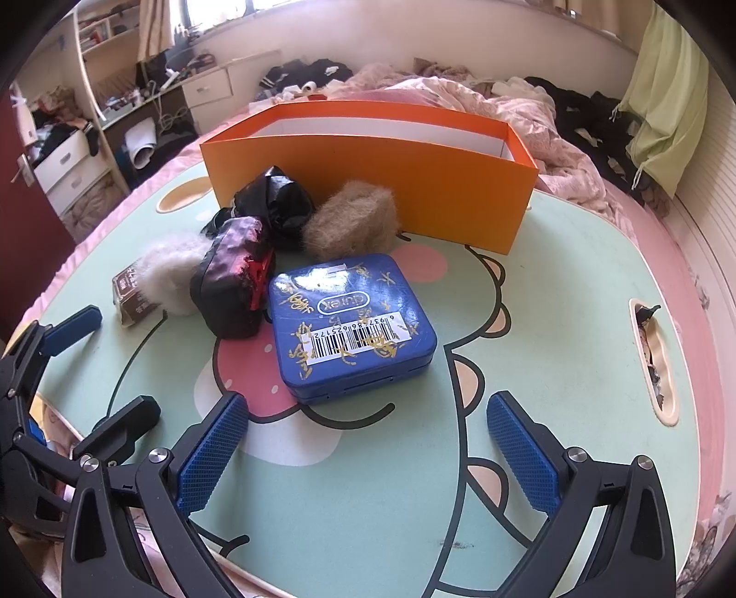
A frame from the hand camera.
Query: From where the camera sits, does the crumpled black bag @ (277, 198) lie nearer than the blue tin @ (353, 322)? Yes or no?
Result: no
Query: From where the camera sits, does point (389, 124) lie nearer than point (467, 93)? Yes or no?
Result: yes
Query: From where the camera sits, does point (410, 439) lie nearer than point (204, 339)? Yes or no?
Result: yes
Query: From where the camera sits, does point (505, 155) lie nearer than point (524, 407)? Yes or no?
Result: no
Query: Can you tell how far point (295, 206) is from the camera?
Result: 17 centimetres, roughly.
